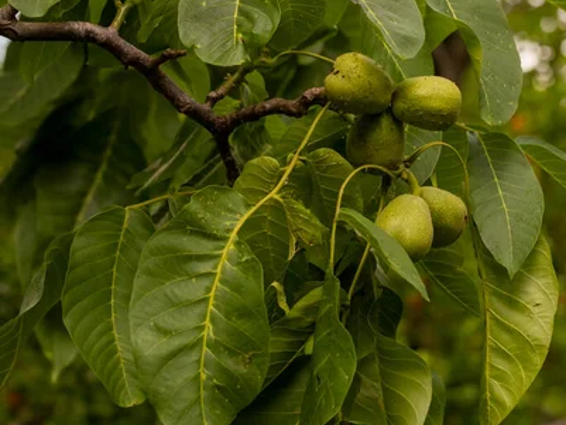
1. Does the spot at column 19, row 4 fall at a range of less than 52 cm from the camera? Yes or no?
no
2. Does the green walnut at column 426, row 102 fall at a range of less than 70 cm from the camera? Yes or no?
no
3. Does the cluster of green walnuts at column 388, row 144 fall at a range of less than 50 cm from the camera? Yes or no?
no
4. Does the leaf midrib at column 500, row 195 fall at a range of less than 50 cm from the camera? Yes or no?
no
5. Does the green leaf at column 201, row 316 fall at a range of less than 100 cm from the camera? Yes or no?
yes
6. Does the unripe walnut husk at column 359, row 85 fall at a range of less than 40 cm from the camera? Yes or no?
no
